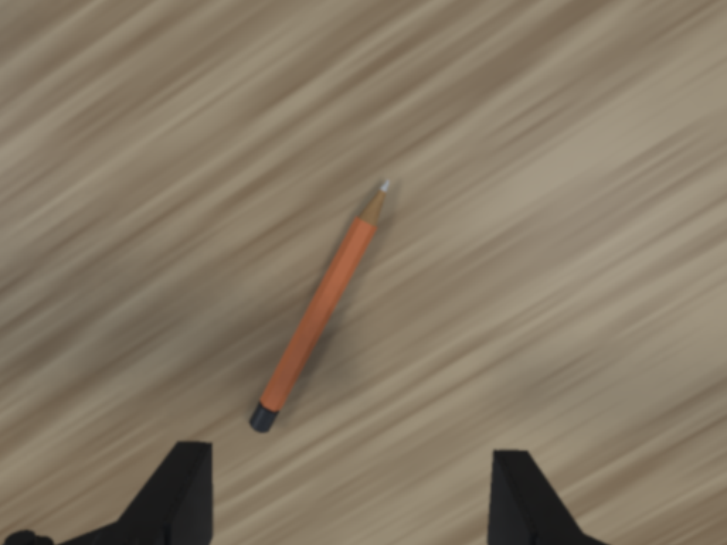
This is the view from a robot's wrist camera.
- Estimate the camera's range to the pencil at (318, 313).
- 219 mm, roughly.
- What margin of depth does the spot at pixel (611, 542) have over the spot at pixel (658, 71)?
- The gap is 36 mm.
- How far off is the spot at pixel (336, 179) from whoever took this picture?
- Around 218 mm.
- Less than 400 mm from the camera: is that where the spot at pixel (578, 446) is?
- yep
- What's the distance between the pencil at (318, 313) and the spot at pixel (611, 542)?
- roughly 146 mm
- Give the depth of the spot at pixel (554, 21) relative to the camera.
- The spot at pixel (554, 21) sits about 207 mm away.
